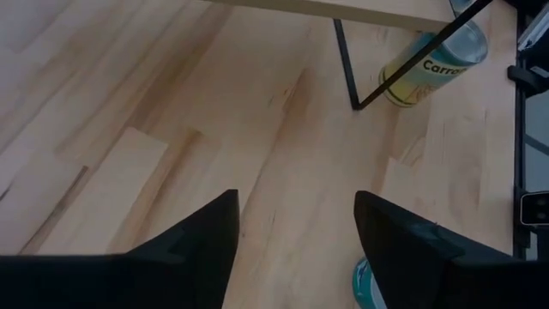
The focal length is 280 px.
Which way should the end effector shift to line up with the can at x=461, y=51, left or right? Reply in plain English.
For alignment with the can at x=461, y=51, the direction of travel is right.
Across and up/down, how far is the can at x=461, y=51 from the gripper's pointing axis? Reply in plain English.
The alignment correction needed for the can at x=461, y=51 in gripper coordinates is 18.3 centimetres right and 6.1 centimetres up.
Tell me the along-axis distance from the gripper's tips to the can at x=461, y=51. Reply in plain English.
The approach-axis offset between the TCP and the can at x=461, y=51 is 21.1 centimetres.
